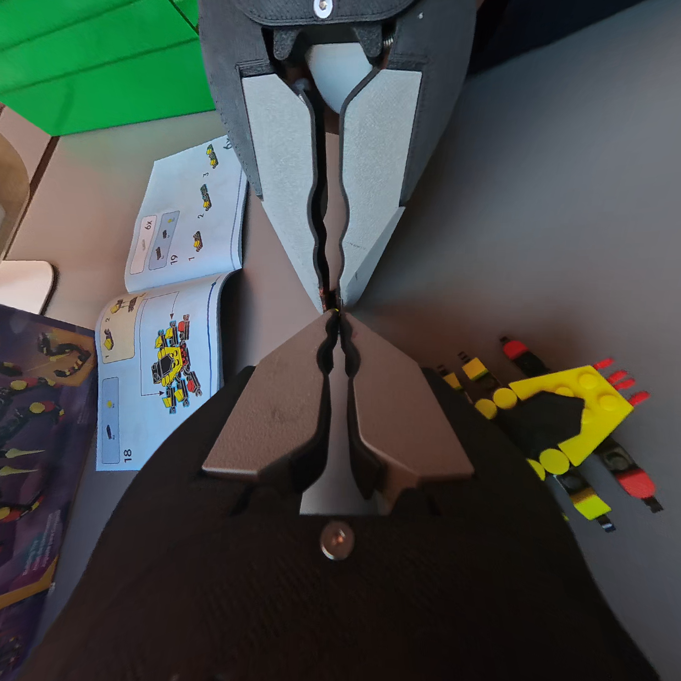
Measured from the camera, the closer of the open instruction booklet at (184,228) and the purple set box at (33,423) is the purple set box.
The surface at (395,387) appears at a camera distance of 9 centimeters.
distance from the open instruction booklet at (184,228) to the purple set box at (33,423) is roughly 16 centimeters
In camera coordinates, the surface at (188,664) has a depth of 4 centimeters.
Looking at the surface at (20,2) and the green sheet at (92,62), the camera sits closer to the surface at (20,2).
The distance from the camera to the surface at (660,626) comes out to 10 centimeters.
Between the surface at (130,248) and the surface at (383,28), the one lying at greater depth is the surface at (130,248).
A string stretched from the green sheet at (92,62) to the surface at (623,98) would measure 37 centimeters.
